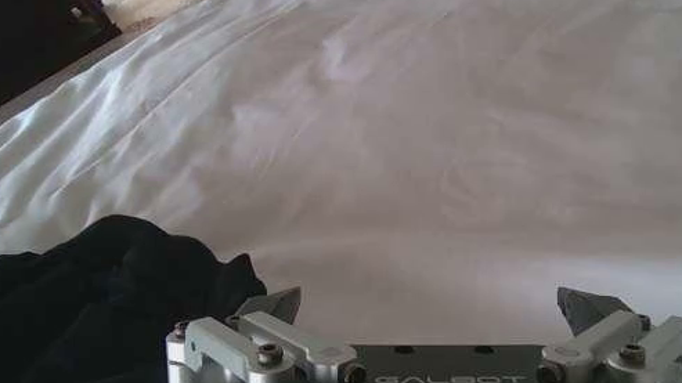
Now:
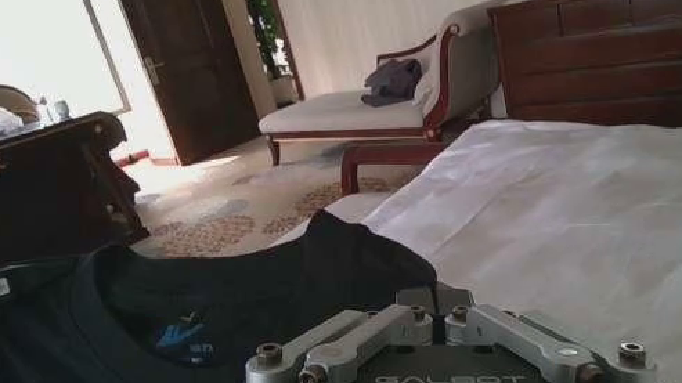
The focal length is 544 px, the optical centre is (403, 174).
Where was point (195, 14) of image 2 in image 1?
out of view
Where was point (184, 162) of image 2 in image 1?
out of view
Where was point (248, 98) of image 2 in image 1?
out of view
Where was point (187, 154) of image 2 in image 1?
out of view
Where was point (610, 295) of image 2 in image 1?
out of view
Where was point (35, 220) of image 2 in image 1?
out of view
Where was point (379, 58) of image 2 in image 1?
out of view
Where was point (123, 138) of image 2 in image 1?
out of view
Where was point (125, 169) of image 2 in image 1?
out of view
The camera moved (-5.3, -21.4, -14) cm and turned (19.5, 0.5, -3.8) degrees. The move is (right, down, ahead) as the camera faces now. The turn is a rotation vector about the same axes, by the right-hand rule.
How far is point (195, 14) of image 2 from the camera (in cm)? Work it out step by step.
Same point in image 1: out of view, so can't triangulate
Depth ≈ 479.3 cm
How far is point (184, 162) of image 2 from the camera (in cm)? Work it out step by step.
Same point in image 1: out of view, so can't triangulate
Depth ≈ 479.8 cm
